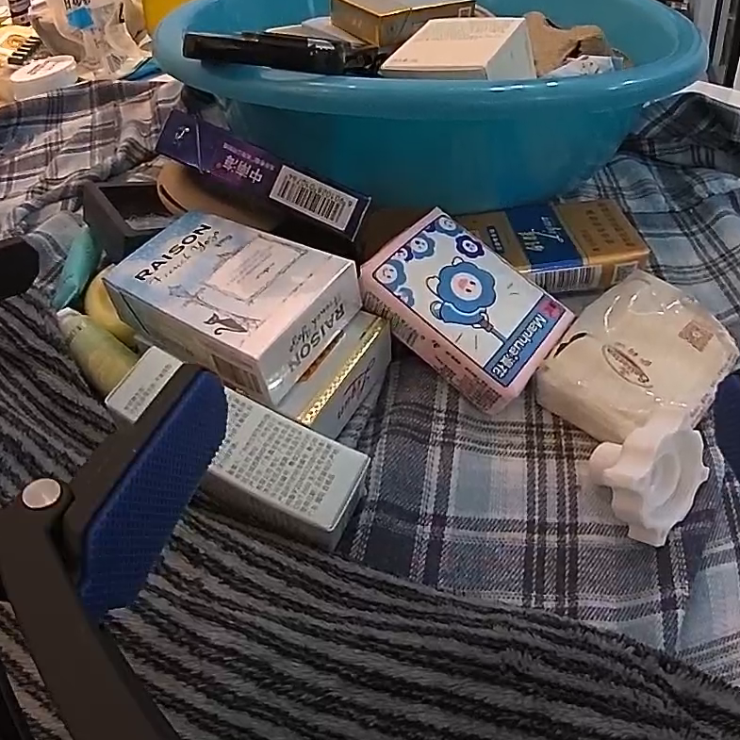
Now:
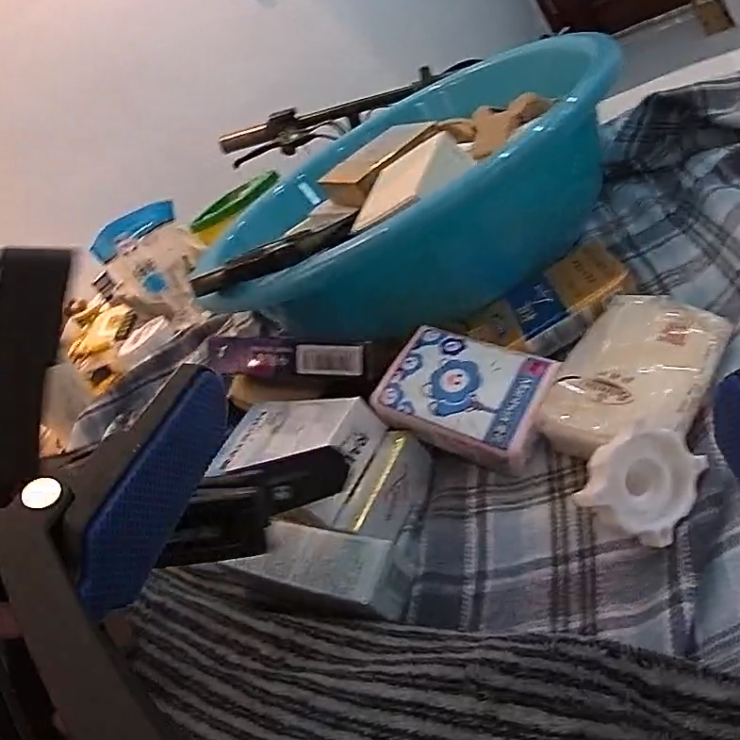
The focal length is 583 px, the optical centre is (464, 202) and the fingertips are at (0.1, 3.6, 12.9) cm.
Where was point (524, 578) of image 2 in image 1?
[492, 537]
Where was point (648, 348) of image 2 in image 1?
[667, 338]
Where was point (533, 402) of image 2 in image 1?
[544, 345]
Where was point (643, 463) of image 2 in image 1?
[666, 458]
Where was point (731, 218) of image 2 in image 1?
out of view
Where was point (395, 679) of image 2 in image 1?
[401, 652]
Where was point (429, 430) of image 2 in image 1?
[421, 331]
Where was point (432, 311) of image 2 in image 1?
[424, 191]
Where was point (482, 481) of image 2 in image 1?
[451, 406]
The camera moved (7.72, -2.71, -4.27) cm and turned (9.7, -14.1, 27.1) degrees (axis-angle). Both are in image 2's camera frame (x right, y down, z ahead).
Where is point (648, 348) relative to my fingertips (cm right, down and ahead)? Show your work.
Same point in image 1: (667, 338)
Lens distortion: large, but it has little effect on this depth
Without the rotation = (667, 338) rotated by (-9.7, 14.1, -27.1) degrees = (932, 303)
Parallax in x = 932 - 648 = 284 px
Pixels from centre = 932 - 464 = 468 px
Depth = (focal length * move right - pixels from centre * move ahead) / parallax = (583 * 7.72 - 468 * (-4.27)) / 284 = (4500.76 - (-1998.36)) / 284 = 6499.12 / 284 = 22.9 cm
Right of the camera: about 7.7 cm
Down from the camera: about 6.1 cm
Offset = (right, down, depth) - fingertips = (7.7, 6.1, 22.9) - (0.1, 3.6, 12.9) = (7.6, 2.5, 10.0) cm
Between the fingers? no
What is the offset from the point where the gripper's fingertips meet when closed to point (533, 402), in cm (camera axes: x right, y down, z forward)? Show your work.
Same point in image 1: (544, 345)
Lens distortion: small
Without the rotation = (544, 345) rotated by (-9.7, 14.1, -27.1) degrees = (794, 371)
Parallax in x = 794 - 533 = 261 px
Pixels from centre = 794 - 464 = 330 px
Depth = (focal length * move right - pixels from centre * move ahead) / parallax = (583 * 7.72 - 330 * (-4.27)) / 261 = (4500.76 - (-1409.1)) / 261 = 5909.86 / 261 = 22.6 cm
Right of the camera: about 2.8 cm
Down from the camera: about 8.1 cm
Offset = (right, down, depth) - fingertips = (2.8, 8.1, 22.6) - (0.1, 3.6, 12.9) = (2.7, 4.5, 9.7) cm
Between the fingers? no
